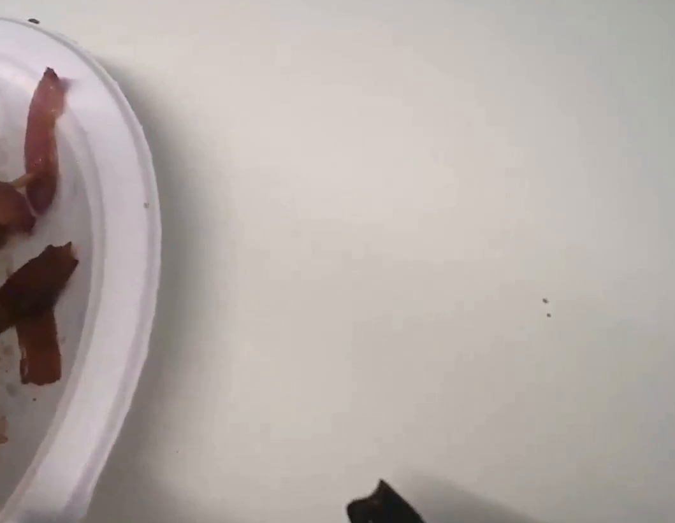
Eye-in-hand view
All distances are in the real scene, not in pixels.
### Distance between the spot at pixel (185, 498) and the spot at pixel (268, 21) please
16.9 cm

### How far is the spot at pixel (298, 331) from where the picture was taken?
16.6 cm

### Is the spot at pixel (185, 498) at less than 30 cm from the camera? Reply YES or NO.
YES

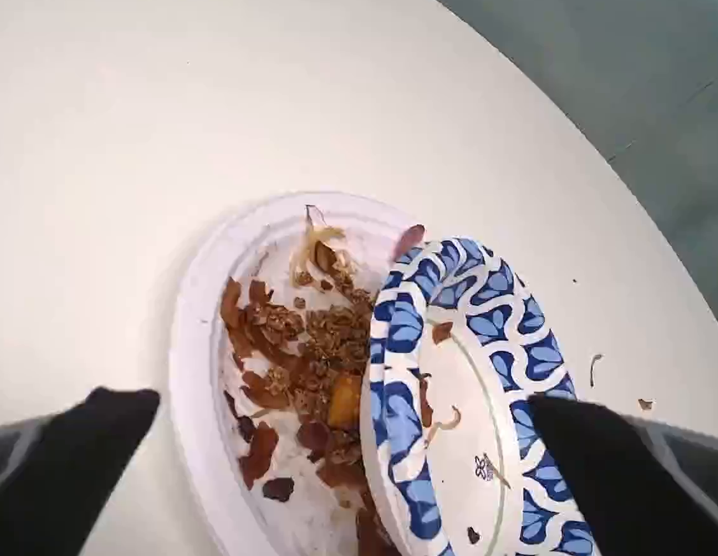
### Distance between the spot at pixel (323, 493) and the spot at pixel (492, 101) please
52.6 cm

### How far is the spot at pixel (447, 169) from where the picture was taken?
51.2 cm

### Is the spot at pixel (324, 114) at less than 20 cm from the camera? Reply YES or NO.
NO

